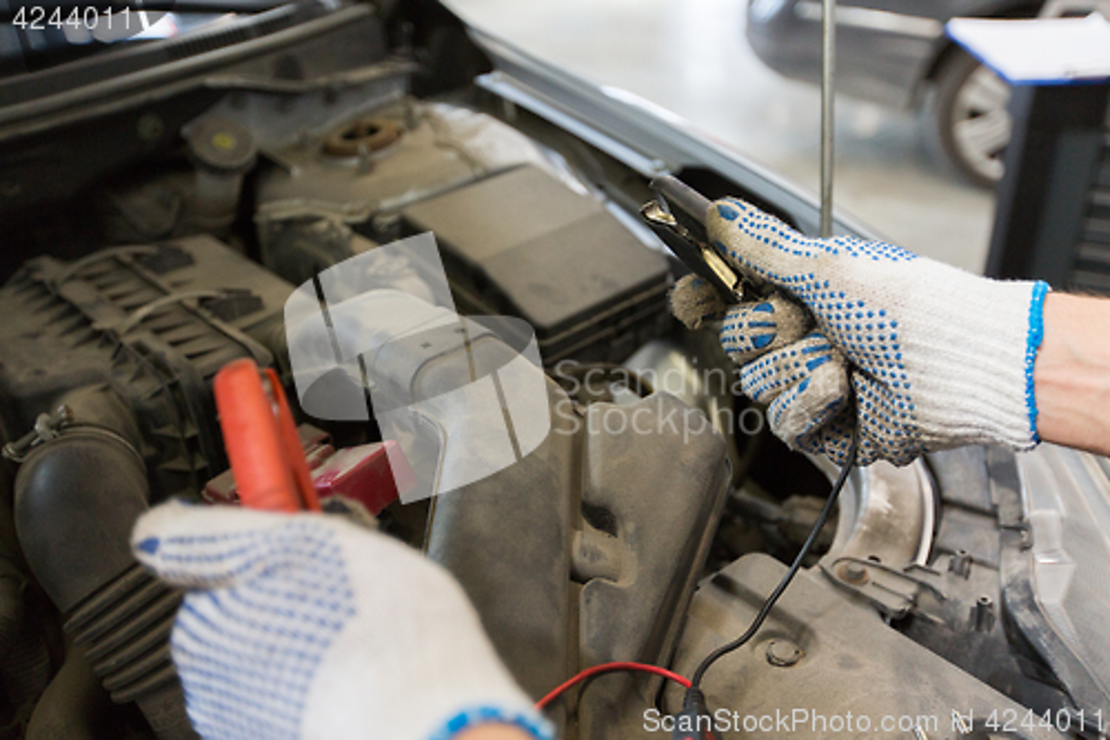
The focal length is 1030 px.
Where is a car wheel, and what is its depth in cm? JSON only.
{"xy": [973, 118], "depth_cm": 423.9}
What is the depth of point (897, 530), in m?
1.676
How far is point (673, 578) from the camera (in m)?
1.451
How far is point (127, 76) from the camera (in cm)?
209.0
